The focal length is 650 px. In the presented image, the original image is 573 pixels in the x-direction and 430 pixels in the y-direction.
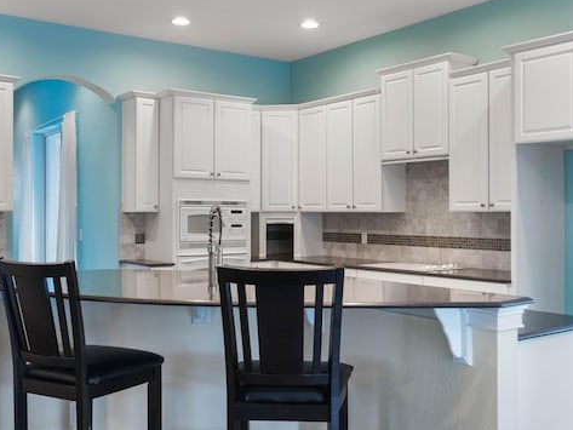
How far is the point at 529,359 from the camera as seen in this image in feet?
7.84

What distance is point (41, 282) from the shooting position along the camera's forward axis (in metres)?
2.32

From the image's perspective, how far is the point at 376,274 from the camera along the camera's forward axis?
16.8ft

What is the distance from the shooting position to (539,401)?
2.42 meters

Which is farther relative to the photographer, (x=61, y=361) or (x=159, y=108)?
(x=159, y=108)

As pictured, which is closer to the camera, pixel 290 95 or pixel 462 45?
pixel 462 45

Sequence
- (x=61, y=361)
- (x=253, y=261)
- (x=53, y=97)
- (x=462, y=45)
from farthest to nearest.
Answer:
(x=53, y=97), (x=253, y=261), (x=462, y=45), (x=61, y=361)

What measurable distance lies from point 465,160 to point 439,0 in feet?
4.10

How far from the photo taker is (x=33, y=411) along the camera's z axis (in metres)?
2.98

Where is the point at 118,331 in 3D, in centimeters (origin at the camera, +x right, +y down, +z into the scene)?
(-77, 53, 301)

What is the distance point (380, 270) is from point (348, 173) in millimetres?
1046

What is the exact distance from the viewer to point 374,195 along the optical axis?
17.9 ft

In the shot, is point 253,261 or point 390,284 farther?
point 253,261

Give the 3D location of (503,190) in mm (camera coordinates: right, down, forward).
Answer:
(1453, -163, 4336)

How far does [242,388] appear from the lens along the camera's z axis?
2152 mm

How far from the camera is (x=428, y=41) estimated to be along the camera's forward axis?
535 cm

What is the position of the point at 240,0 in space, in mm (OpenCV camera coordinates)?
(-344, -1604, 4856)

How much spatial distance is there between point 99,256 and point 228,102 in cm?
191

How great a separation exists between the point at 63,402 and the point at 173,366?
566 millimetres

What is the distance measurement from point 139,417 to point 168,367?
0.29 metres

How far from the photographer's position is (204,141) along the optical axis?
5.63m

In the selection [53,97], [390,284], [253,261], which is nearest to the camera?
[390,284]

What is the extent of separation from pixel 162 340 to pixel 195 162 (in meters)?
2.81
